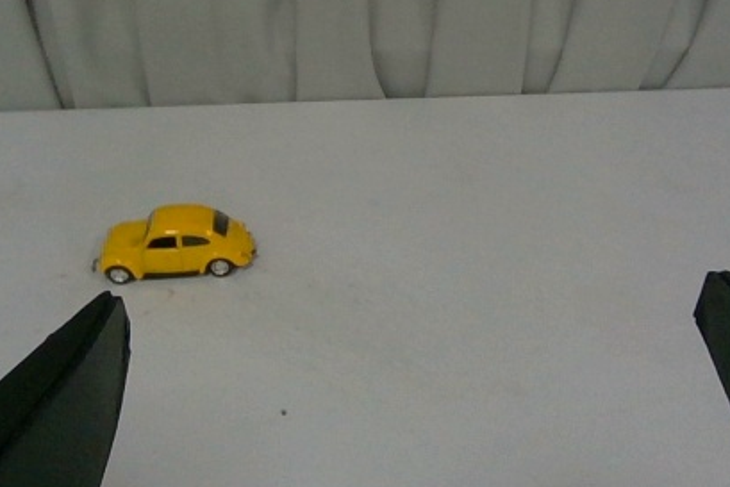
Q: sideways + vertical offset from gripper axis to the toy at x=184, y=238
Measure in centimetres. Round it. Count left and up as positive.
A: 10, -22
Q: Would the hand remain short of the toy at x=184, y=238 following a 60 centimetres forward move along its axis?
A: No
